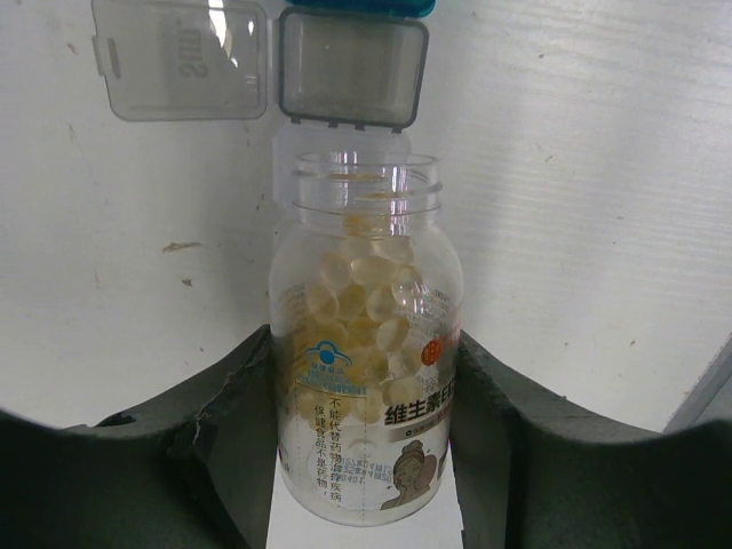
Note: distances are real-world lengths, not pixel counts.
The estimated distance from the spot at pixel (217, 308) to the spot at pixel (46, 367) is 9.3 centimetres.
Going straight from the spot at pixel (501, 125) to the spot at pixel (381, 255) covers 7.8 centimetres.
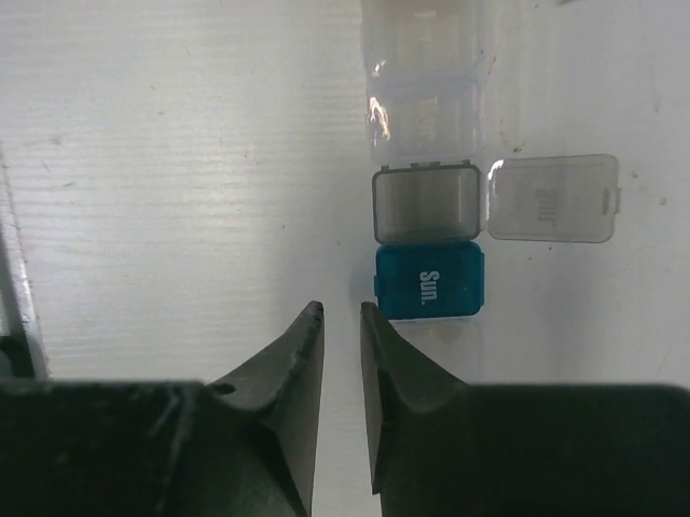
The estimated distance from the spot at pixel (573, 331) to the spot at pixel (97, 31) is 23.0 centimetres.
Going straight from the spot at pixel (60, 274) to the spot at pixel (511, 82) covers 20.7 centimetres.
